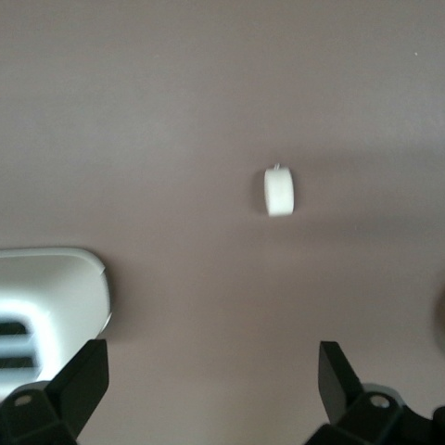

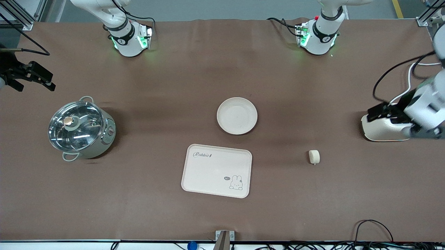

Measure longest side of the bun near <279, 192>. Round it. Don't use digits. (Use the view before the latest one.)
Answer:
Seven centimetres
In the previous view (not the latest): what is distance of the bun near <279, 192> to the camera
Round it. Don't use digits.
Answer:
Forty-eight centimetres
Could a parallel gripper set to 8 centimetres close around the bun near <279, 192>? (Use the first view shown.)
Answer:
Yes
